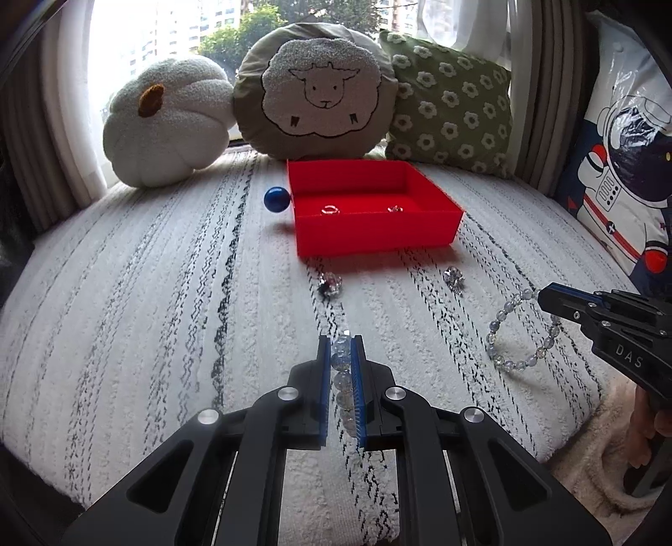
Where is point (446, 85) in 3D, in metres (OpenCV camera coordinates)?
(0.270, -0.469, 0.454)

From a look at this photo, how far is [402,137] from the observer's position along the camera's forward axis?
541 millimetres

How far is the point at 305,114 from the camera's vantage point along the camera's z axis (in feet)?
1.438

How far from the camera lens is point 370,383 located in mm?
81

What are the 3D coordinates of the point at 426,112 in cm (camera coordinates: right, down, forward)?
(21.3, -39.0, 48.7)

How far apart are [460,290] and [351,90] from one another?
438mm

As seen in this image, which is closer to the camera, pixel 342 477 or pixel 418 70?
pixel 342 477

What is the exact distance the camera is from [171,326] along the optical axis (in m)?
0.209

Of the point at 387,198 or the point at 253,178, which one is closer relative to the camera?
the point at 387,198

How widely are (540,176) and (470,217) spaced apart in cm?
47.8

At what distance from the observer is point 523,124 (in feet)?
1.656

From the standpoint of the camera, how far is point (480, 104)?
1.531 ft

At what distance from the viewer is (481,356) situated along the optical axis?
0.647ft

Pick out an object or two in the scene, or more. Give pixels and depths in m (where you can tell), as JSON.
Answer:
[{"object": "blue ball", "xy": [277, 198], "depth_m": 0.306}, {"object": "blue bead bracelet", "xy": [339, 362]}, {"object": "red tray", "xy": [378, 242], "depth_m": 0.285}]

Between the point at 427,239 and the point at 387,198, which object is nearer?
the point at 427,239

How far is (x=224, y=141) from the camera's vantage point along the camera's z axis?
47.5 centimetres

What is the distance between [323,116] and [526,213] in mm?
475

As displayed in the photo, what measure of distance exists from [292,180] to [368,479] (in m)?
0.391
